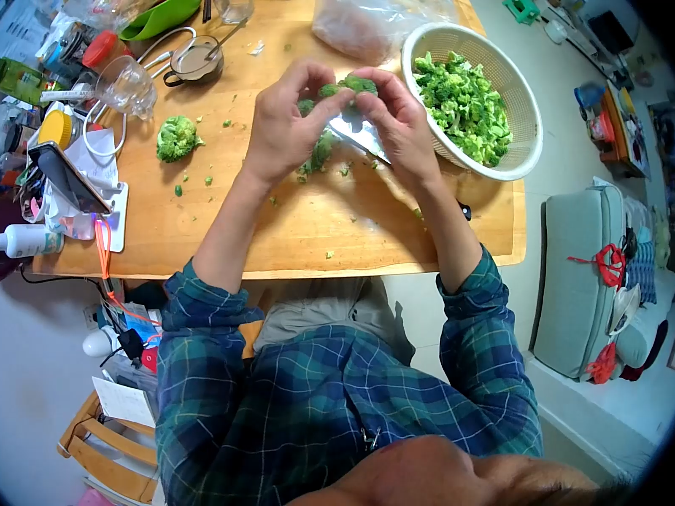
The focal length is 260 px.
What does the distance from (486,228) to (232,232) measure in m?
0.370

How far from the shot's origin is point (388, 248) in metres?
0.353

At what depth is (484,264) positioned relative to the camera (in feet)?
0.989

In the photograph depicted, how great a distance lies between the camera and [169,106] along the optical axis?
291 millimetres

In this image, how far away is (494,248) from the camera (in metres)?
0.379

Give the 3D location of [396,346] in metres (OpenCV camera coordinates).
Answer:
(0.131, 0.201, 0.528)

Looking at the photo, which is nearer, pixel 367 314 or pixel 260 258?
pixel 260 258

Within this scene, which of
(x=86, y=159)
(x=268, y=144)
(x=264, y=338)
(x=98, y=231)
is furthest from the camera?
(x=264, y=338)

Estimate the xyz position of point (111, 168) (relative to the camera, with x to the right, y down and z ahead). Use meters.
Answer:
(-0.352, -0.133, 0.278)

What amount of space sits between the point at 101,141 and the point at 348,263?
419 millimetres

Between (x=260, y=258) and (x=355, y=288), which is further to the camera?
(x=355, y=288)

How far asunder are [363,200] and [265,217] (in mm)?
134

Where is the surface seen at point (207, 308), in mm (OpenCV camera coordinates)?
(-147, 64, 267)

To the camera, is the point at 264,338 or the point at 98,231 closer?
the point at 98,231

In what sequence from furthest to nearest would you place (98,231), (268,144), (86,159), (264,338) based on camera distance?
(264,338)
(98,231)
(86,159)
(268,144)

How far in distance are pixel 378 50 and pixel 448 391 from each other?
1.566ft

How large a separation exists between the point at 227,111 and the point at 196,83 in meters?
0.082

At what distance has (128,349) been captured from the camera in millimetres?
512

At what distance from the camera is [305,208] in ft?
1.107

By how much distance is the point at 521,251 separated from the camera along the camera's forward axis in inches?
15.33

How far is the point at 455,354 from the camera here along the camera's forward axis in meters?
0.328

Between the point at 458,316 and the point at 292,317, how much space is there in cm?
30.7

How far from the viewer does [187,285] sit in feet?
0.840
